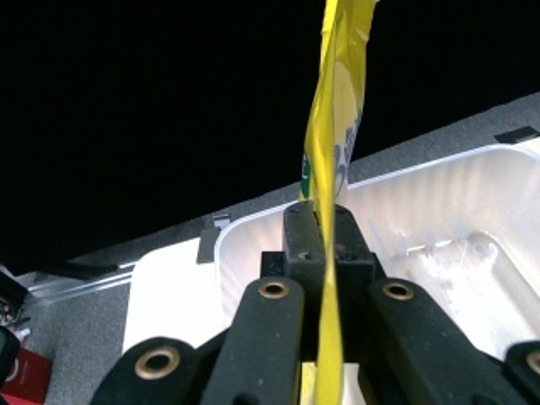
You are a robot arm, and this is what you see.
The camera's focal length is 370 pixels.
### Estimate how far from the lens point (515,223) is. In inches, please. Leave out the unit.
11.4

### I'm wondering how far point (424,382) is from point (78,188). In inches, please. Leave out the unit.
39.2

### distance from point (485,48) to point (139,161) (inches)? Leave out the unit.
34.6

